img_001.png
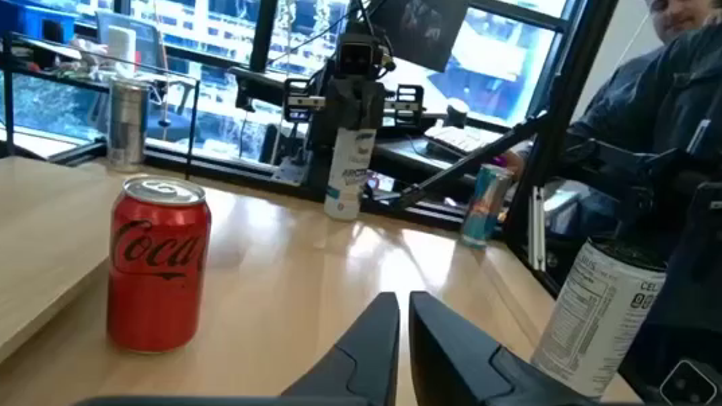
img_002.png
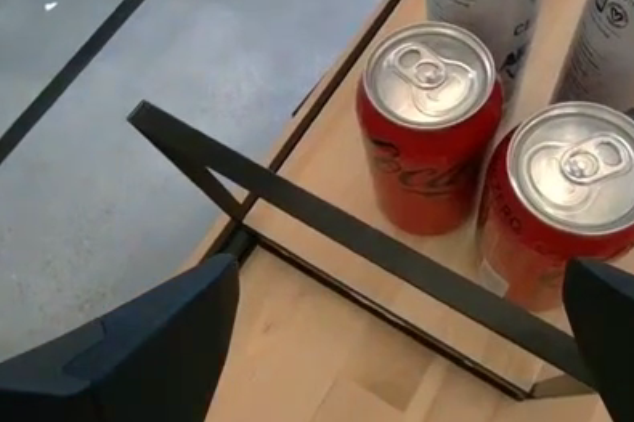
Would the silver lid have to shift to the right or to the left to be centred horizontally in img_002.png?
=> left
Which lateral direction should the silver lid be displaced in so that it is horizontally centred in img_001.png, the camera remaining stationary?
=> right
